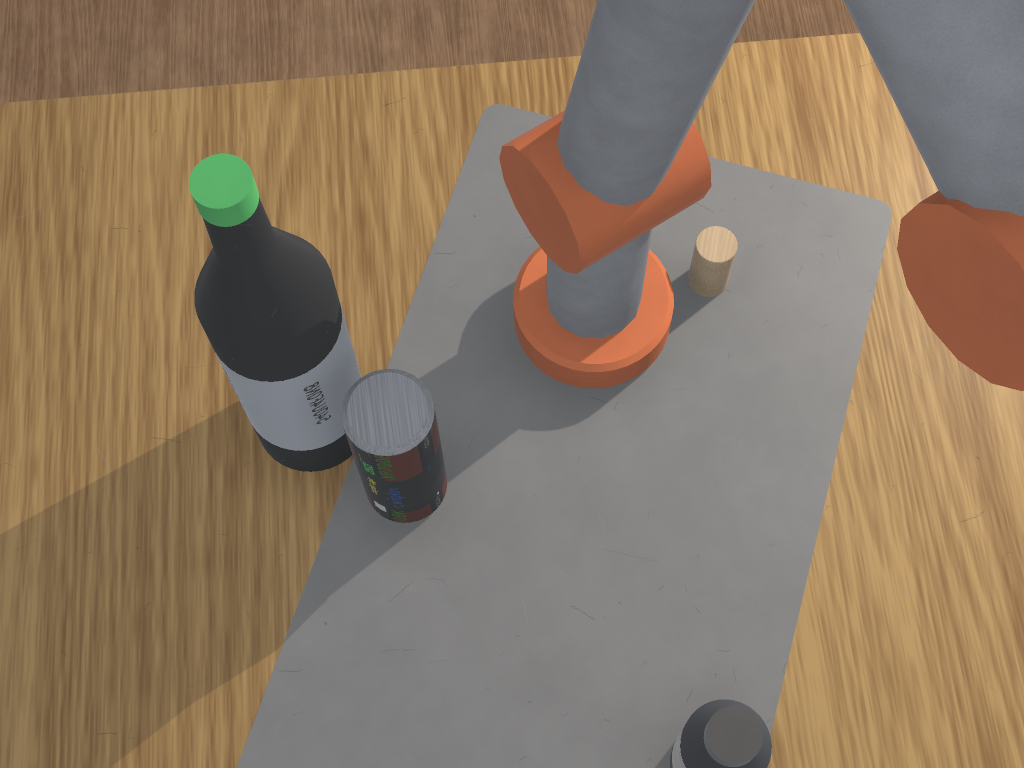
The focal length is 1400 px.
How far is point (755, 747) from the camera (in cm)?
74.1
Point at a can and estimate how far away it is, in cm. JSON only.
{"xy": [396, 444], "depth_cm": 78.4}
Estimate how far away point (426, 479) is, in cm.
84.5
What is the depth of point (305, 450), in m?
0.884
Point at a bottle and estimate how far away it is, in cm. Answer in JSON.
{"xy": [273, 321], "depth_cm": 73.5}
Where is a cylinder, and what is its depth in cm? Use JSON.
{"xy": [712, 261], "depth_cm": 92.0}
